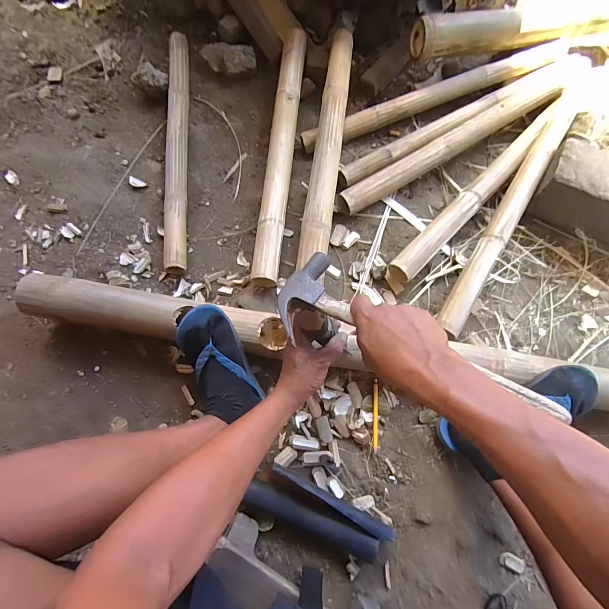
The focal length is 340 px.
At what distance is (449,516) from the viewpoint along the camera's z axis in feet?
1.921

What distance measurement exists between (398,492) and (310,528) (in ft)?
0.543

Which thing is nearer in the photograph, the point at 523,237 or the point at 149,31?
the point at 523,237

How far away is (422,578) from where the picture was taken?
574 mm

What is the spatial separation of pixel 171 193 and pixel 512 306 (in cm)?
75.4

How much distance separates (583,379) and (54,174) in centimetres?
116.6

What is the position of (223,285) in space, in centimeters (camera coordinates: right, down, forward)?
(-16.4, -3.9, 68.3)

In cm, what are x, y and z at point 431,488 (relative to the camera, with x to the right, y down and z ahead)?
(22.6, 32.7, 59.6)

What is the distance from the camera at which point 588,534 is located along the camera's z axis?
204 millimetres

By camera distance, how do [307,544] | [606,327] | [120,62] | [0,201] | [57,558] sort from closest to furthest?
[57,558]
[307,544]
[606,327]
[0,201]
[120,62]

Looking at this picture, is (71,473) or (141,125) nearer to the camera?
(71,473)

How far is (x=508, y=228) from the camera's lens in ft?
2.147

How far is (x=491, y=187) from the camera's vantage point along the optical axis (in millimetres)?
703

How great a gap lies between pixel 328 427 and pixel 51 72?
1.189m

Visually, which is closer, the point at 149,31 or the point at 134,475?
the point at 134,475

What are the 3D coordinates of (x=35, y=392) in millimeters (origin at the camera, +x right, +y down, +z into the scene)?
(-505, 164, 631)

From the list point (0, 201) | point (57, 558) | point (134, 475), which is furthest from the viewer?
point (0, 201)

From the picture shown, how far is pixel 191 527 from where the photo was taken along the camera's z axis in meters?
0.286

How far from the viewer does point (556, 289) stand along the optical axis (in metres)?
0.722

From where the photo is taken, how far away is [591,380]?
550mm

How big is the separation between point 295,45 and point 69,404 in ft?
3.060

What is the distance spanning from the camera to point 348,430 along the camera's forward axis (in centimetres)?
60.1

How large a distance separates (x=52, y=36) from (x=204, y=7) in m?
0.464
